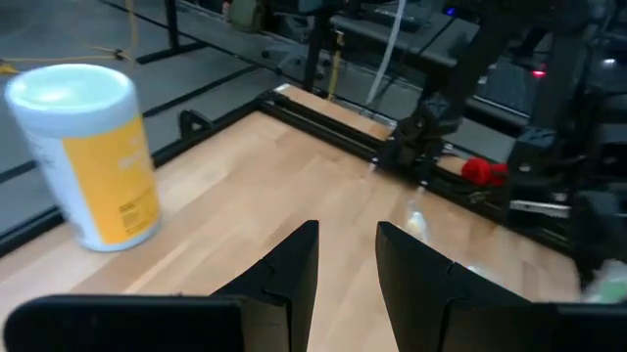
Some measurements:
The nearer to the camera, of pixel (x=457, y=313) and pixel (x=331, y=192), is pixel (x=457, y=313).
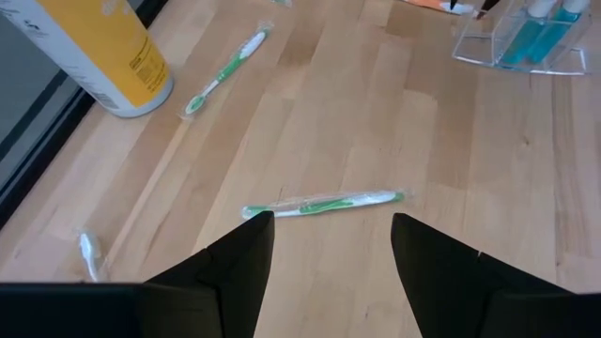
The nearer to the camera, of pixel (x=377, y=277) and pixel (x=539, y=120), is pixel (x=377, y=277).
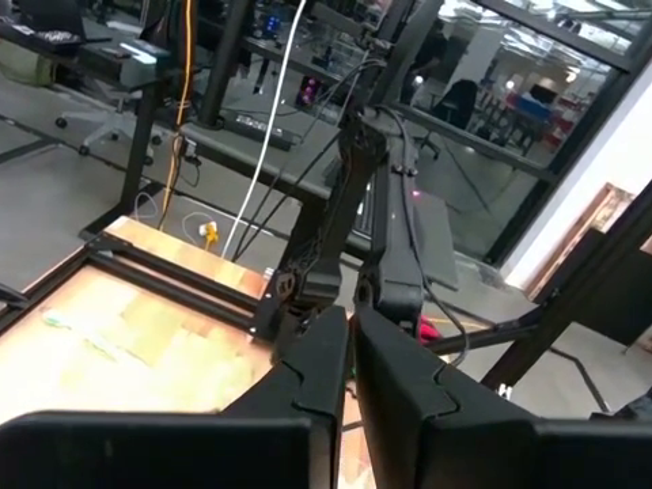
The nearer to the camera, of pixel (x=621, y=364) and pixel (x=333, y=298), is pixel (x=333, y=298).
